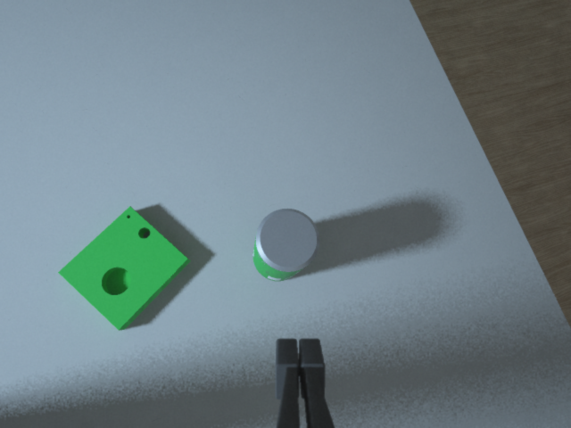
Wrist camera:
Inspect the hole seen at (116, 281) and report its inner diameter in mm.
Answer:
33
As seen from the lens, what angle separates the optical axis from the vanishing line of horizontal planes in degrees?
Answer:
73
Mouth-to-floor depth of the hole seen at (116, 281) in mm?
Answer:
15
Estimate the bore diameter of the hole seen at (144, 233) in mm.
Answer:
14
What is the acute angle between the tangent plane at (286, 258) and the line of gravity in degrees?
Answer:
90
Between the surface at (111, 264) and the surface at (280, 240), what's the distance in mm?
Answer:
220
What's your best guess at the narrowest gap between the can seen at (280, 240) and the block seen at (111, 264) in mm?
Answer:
80
